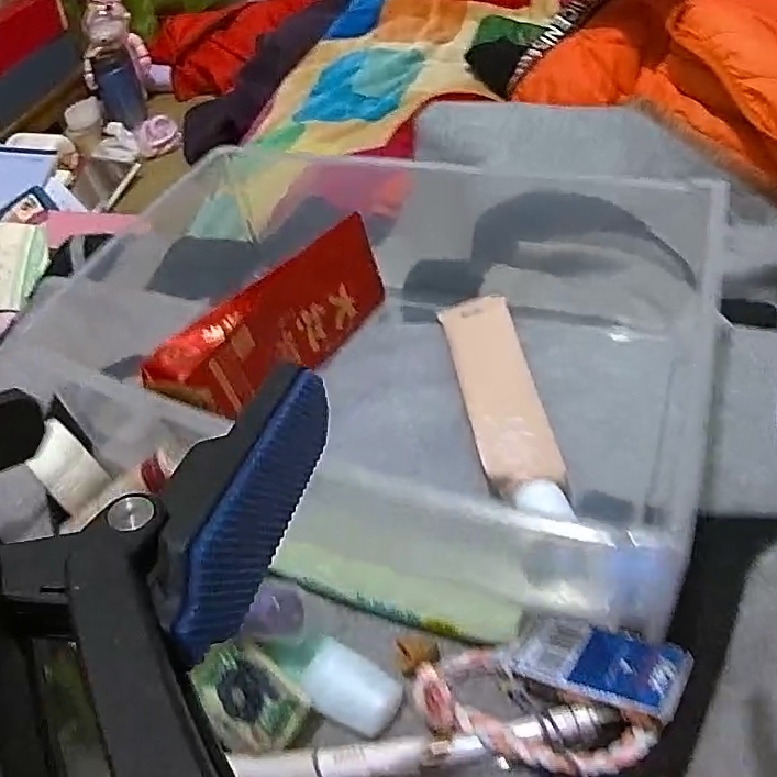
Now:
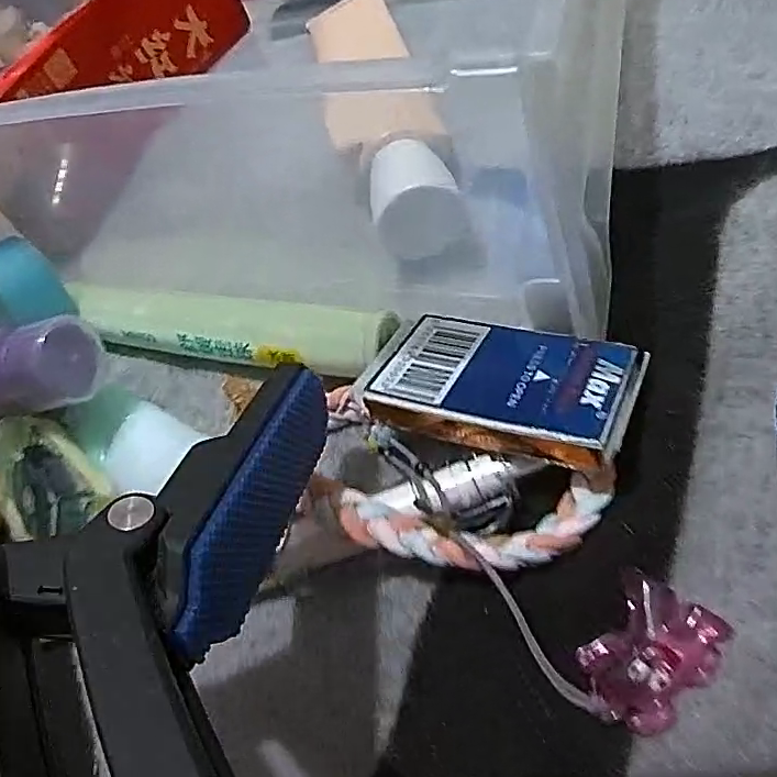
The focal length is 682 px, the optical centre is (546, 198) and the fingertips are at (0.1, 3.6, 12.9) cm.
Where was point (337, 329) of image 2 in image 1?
[486, 612]
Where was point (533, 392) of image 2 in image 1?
[621, 677]
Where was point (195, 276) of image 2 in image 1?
[374, 555]
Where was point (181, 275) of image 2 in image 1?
[362, 551]
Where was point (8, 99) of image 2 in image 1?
[205, 378]
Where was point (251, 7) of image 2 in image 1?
[384, 277]
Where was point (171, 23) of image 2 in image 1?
[326, 298]
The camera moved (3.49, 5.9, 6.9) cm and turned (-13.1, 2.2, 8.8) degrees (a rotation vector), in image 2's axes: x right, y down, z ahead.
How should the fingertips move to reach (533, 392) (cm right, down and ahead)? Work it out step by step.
In image 1: (621, 677)
Lens distortion: too large to triangulate
Depth by eye ≈ 11.8 cm
Right of the camera = (x - centre x) · depth / focal length = (533 - 546) · 11.8 / 682 = -0.2 cm
Down from the camera = (y - centre y) · depth / focal length = (392 - 198) · 11.8 / 682 = 3.4 cm
From the fingertips = (right, down, depth) - fingertips = (-0.2, 3.4, 11.8) - (0.1, 3.6, 12.9) = (-0.3, -0.2, -1.1) cm
Would the fingertips close on that exact spot? yes
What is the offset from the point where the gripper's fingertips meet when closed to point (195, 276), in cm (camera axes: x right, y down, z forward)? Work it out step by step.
In image 1: (374, 555)
Lens distortion: too large to triangulate
Depth by eye ≈ 14.6 cm
Right of the camera ≈ -8.4 cm
Down from the camera ≈ 1.9 cm
From the fingertips = (right, down, depth) - fingertips = (-8.4, 1.9, 14.6) - (0.1, 3.6, 12.9) = (-8.5, -1.7, 1.7) cm
Would the fingertips close on that exact spot? no
